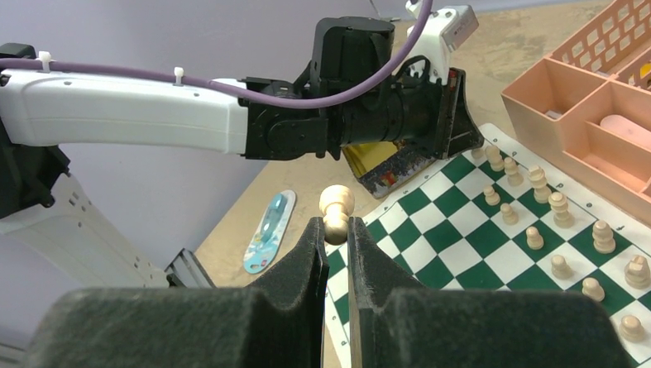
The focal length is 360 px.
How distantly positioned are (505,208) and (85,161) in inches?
26.70

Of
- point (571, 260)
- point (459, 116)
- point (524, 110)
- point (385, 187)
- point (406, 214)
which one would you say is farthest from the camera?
point (385, 187)

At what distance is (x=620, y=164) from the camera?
34.0cm

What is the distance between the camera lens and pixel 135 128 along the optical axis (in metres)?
0.304

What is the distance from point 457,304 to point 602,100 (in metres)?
0.405

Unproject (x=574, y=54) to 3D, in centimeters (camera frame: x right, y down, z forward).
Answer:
(30.9, -16.0, 43.0)

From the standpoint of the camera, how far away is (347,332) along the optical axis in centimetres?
43.4

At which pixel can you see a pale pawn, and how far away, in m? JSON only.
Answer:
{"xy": [337, 206], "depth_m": 0.151}

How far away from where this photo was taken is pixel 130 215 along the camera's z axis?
28.02 inches

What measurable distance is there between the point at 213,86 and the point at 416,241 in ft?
0.976

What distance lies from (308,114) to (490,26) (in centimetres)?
48.3

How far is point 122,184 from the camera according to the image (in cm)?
69.0

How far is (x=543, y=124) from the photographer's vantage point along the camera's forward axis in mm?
358

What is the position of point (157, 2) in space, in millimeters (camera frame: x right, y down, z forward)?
(-299, -324, 650)

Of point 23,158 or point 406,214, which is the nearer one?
point 23,158

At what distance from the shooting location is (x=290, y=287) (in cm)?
7.8

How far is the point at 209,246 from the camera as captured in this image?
0.750 meters

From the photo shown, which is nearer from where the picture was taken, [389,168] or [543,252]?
[543,252]
